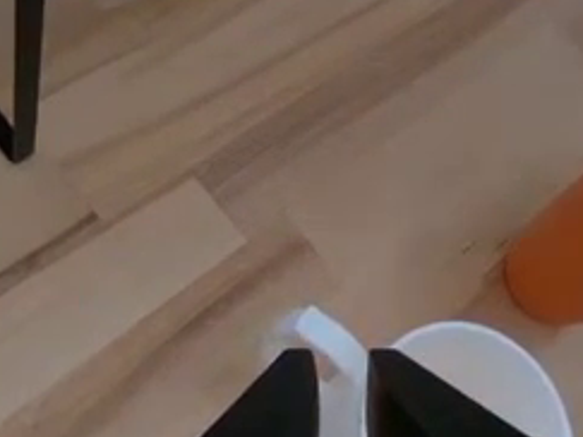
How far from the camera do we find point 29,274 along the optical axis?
0.33 meters

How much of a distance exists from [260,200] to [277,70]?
0.252 feet

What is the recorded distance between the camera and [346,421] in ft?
0.91

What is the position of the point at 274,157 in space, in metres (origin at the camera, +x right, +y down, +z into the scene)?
(-0.009, -0.030, 0.390)

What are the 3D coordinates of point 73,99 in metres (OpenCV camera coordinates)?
(-0.104, -0.056, 0.368)

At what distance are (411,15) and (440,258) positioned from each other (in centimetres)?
15.0

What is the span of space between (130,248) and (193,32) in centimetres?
12.5

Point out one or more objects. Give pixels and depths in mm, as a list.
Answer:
- white mug [493,378]: 293 mm

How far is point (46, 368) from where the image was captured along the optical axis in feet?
1.04

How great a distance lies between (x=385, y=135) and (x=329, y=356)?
0.17 metres

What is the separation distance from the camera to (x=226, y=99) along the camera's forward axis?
395 millimetres

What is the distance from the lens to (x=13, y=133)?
32.7 centimetres

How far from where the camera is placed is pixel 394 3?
0.46m

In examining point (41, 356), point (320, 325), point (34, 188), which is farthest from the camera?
point (34, 188)

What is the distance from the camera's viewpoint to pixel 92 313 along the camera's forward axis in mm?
332

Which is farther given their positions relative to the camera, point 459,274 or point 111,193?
point 459,274

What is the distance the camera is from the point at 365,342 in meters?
0.37

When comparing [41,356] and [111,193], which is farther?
[111,193]
